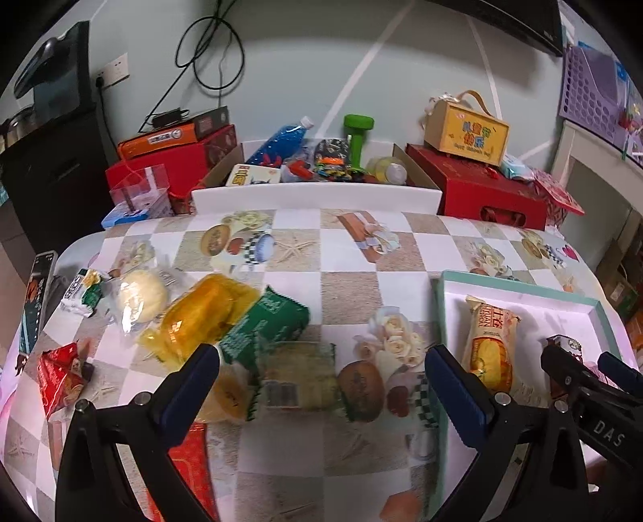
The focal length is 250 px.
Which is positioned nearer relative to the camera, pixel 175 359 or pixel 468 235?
pixel 175 359

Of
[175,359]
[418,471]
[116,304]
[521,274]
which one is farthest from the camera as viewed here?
[521,274]

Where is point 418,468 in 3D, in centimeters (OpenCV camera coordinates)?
(7.1, 14.0, 12.9)

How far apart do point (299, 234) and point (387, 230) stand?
0.115m

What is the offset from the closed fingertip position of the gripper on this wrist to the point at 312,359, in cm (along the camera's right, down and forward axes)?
(-0.5, 2.3, 3.6)

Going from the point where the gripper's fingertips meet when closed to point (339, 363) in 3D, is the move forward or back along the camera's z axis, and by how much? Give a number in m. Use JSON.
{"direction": "forward", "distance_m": 0.066}

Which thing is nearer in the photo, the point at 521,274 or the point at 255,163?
the point at 521,274

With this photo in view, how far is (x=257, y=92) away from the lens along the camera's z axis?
1.580ft

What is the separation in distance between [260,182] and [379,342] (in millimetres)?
374

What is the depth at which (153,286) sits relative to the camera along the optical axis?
0.211 metres

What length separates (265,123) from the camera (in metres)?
0.544

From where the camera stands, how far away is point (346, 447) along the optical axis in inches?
5.72

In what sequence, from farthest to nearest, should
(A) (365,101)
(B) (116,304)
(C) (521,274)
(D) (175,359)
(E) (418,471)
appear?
(A) (365,101), (C) (521,274), (B) (116,304), (D) (175,359), (E) (418,471)

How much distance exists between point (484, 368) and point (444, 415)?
0.158 ft

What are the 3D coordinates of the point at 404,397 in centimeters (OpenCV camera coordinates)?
(6.7, 9.6, 17.2)

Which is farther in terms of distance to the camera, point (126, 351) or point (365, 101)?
point (365, 101)

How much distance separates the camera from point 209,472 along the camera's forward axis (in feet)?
0.402

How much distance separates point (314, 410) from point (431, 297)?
0.565 feet

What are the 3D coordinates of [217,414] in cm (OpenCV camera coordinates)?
(-6.7, 9.1, 13.3)

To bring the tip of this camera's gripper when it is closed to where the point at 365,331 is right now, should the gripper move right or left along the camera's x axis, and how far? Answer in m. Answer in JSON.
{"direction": "right", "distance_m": 0.041}

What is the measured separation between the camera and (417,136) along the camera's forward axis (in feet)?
1.818

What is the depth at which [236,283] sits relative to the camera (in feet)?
0.689

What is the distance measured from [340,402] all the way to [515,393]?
0.150 metres

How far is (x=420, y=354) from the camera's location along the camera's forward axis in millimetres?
200

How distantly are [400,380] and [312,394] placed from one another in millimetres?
79

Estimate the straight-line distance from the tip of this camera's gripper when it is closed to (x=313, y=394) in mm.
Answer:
48

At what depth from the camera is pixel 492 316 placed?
177mm
